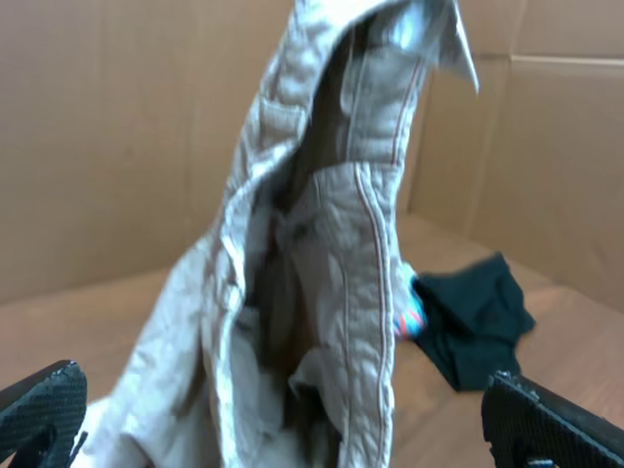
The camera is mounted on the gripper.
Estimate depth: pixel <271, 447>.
Around 42.8 centimeters.
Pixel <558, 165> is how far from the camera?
Around 92.2 centimeters.
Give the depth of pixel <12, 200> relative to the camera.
Around 52.2 centimeters.
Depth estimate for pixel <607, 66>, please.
Around 83.4 centimeters.
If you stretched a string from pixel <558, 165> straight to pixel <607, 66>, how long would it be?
Around 20.0 centimeters.
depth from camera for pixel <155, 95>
Around 59.7 centimeters.
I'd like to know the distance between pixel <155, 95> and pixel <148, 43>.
Around 6.9 centimeters.
